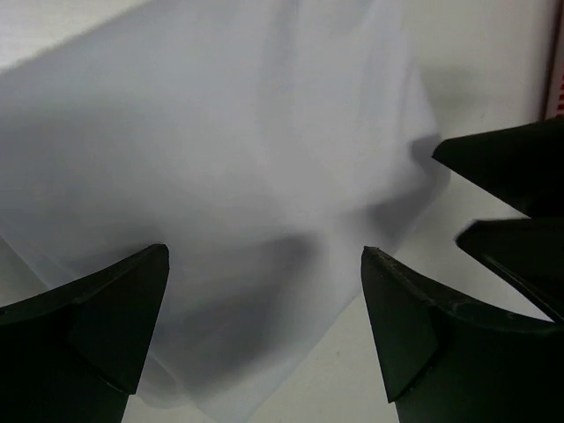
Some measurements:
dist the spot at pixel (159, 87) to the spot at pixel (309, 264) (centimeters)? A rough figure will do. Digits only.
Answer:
14
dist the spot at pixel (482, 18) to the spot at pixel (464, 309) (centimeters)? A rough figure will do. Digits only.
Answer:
32
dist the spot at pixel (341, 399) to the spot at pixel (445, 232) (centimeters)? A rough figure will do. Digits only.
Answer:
18
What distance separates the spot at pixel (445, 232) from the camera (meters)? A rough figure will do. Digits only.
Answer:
0.33
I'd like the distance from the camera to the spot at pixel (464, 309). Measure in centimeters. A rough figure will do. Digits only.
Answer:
8
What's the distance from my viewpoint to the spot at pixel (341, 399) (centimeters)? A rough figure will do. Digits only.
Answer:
30
